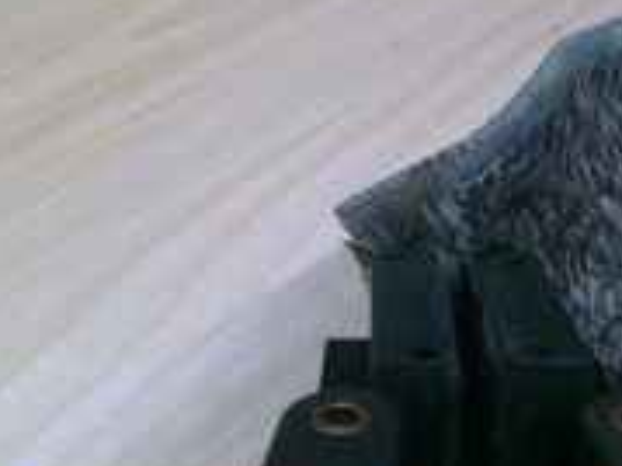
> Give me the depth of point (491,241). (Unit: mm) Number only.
102
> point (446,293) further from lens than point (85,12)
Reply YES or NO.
NO
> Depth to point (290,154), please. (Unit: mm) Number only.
184
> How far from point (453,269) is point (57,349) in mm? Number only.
96
